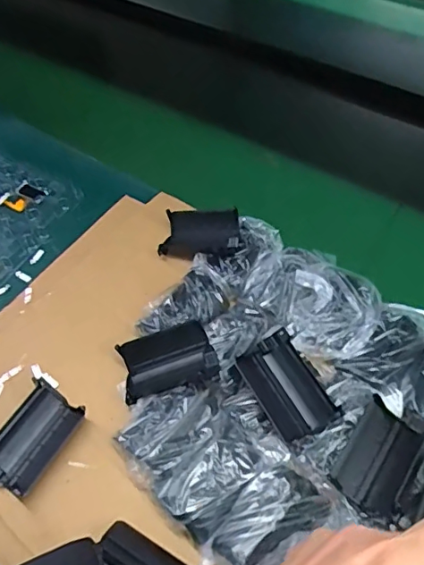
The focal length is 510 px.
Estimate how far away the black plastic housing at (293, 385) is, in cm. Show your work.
Edge pixels: (257, 343), (317, 433)
Physical size ≈ 7.7 cm
Size in the image = √((317 − 257)² + (433 − 343)²) = 108 px
Distance from the camera = focal length × physical size ÷ size in the image = 510 × 7.7 ÷ 108 = 36.4 cm
